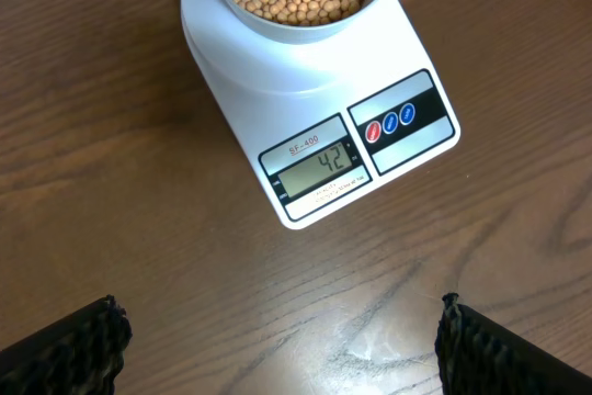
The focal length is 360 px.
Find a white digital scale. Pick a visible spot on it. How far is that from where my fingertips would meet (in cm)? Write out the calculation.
Where the fingertips would meet: pixel (282, 324), depth ≈ 9.5 cm
White digital scale: pixel (334, 104), depth ≈ 25.4 cm
Forward = object depth - fingertip depth = 25.4 - 9.5 = 15.9 cm
Right of the fingertips ≈ 3.6 cm
Down from the fingertips ≈ -10.1 cm
Straight-line distance = sqrt(forward^2 + right^2 + down^2) = sqrt(15.9^2 + 3.6^2 + (-10.1)^2) = 19.2 cm
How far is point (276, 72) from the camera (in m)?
0.236
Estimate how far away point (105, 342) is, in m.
0.094
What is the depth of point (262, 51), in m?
0.233
